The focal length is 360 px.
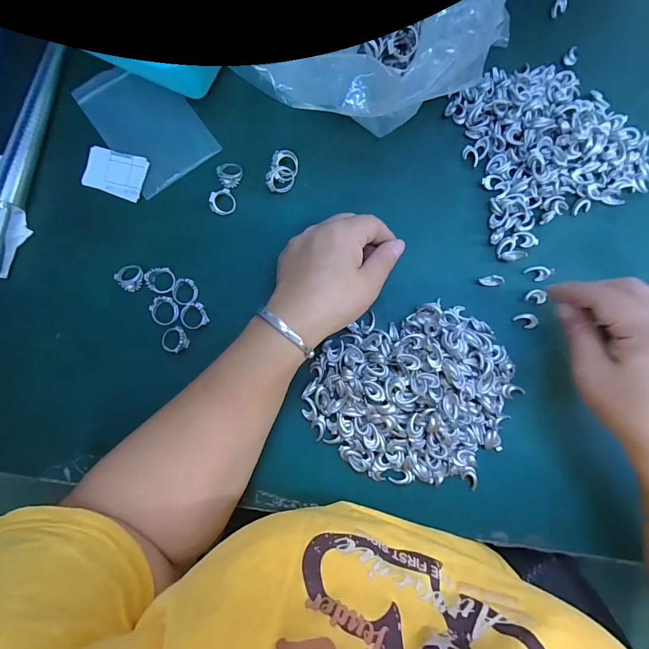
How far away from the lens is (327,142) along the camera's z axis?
0.322 m

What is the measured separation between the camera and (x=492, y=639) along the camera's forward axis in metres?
0.166

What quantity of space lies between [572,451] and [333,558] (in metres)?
0.237

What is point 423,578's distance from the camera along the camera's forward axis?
19.3 centimetres

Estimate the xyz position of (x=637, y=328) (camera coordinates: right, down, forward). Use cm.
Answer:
(18.9, 0.3, 21.8)

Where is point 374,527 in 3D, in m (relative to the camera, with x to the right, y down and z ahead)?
(0.030, 0.123, 0.218)

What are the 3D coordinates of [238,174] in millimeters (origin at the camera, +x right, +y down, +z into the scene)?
(-75, -130, 312)

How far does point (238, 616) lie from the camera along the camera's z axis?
138 mm

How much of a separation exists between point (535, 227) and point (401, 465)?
230 mm

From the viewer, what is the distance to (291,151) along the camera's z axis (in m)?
0.312

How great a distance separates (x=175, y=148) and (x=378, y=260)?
0.206 m

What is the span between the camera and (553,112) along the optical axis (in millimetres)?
305

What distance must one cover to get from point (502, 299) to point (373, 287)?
126 millimetres

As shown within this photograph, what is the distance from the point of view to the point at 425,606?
0.179 meters

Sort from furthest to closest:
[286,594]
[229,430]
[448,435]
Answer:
[448,435], [229,430], [286,594]

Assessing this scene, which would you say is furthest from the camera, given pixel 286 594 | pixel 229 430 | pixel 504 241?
pixel 504 241

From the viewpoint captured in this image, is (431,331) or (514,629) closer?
(514,629)

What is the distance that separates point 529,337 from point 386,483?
0.170m

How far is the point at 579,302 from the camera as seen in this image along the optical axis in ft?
0.828

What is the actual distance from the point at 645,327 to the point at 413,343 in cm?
14.1

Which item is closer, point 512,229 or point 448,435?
point 448,435

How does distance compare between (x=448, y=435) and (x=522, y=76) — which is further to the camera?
(x=522, y=76)

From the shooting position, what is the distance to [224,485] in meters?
0.238
